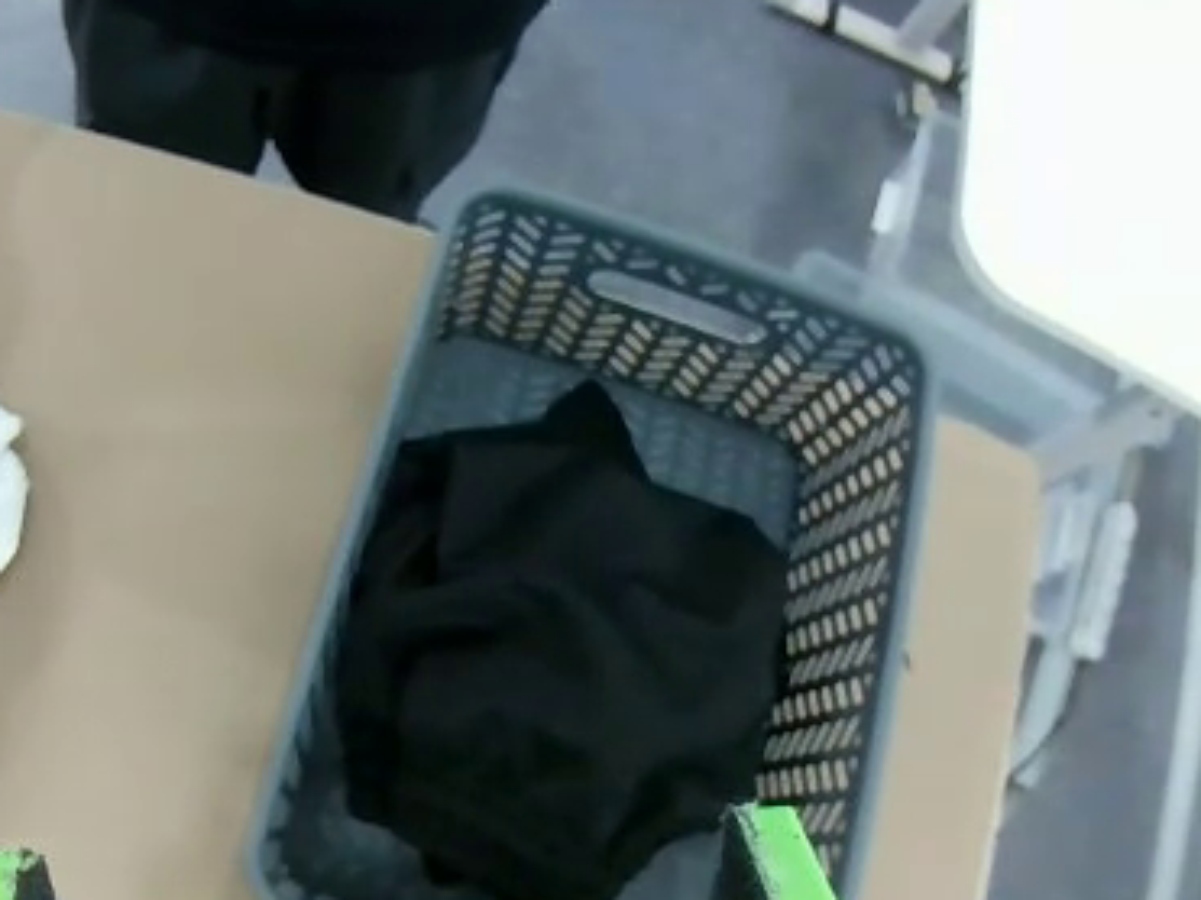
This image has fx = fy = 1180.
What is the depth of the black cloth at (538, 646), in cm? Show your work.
Actual span: about 16.1 cm
Edge pixels: (351, 604), (771, 699)
Apparent span = sqrt((771 - 351)^2 + (699 - 604)^2) = 431 px
Distance = focal length * actual span / apparent span = 1180 * 16.1 / 431 = 44.1 cm
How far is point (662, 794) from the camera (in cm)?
41.7
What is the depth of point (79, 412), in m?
0.544
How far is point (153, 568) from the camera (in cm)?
53.0
